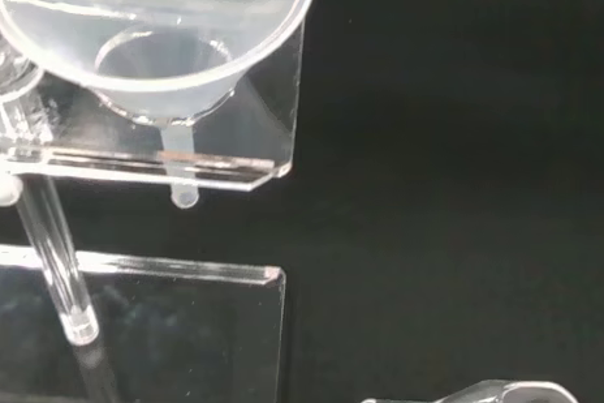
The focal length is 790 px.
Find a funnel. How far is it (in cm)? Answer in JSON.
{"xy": [155, 20], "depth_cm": 25.5}
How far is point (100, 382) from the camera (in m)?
0.389
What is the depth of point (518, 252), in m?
0.447
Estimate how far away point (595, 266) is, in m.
0.444
